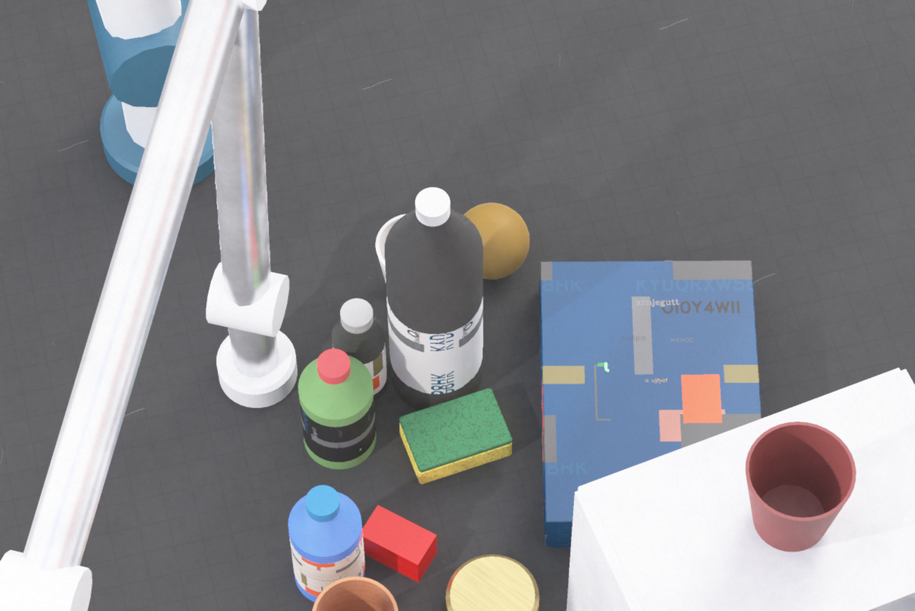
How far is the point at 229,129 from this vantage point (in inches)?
94.51

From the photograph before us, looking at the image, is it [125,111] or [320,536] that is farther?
[125,111]

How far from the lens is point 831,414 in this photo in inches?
94.38

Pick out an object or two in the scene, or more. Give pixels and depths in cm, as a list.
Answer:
- ball [500, 238]: 275.0 cm
- bottle [325, 540]: 253.8 cm

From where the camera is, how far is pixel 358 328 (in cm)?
263.0

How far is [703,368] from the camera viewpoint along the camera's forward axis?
2.694 m

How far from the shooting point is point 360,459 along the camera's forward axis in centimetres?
270.3

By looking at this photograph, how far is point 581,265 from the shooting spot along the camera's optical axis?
2.750 m

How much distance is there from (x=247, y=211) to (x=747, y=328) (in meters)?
0.518

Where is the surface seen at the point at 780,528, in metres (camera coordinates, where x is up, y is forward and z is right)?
(-0.177, 2.283, 0.257)

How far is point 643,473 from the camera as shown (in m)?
2.371

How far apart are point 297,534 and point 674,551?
383 mm

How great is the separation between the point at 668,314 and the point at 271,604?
0.464 meters

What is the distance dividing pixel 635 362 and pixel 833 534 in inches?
15.88

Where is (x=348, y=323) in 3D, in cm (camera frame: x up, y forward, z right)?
(-1.6, 262.9, -10.0)

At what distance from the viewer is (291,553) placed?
266.3 centimetres

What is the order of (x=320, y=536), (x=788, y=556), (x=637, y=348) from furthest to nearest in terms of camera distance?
(x=637, y=348)
(x=320, y=536)
(x=788, y=556)

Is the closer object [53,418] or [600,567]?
[600,567]
